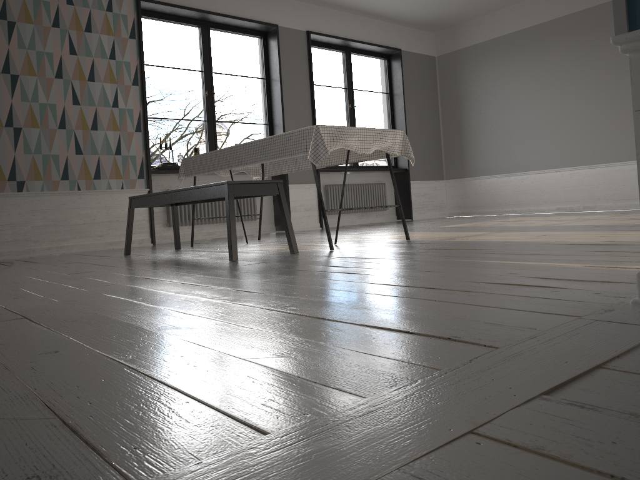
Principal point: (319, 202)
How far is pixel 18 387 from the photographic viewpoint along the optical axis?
90cm

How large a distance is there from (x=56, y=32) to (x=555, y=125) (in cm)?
619

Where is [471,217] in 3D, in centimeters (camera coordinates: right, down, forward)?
(213, 22, 777)

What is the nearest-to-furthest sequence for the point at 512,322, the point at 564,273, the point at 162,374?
the point at 162,374, the point at 512,322, the point at 564,273

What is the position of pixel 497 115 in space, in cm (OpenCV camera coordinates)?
(263, -128, 822)

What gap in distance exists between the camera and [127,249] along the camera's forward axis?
171 inches

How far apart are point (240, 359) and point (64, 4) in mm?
5453

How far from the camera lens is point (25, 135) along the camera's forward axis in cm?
511

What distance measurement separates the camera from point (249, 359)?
0.99 m

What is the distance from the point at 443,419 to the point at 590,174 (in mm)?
7391

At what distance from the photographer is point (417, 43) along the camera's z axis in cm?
876

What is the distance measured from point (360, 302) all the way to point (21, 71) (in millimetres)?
4852

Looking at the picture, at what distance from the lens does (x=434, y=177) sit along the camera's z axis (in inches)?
348

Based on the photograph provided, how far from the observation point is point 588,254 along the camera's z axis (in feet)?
7.44

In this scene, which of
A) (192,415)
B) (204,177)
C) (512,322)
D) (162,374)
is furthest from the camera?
(204,177)

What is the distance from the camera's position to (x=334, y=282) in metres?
1.95

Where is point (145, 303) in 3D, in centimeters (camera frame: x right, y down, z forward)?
(-55, 32, 174)

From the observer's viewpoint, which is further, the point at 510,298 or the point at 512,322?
the point at 510,298

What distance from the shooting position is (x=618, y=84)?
6897 millimetres

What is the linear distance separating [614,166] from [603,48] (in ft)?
4.94

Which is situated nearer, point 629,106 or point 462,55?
point 629,106

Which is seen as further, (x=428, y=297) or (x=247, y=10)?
(x=247, y=10)

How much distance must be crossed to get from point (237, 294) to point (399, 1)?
6575mm
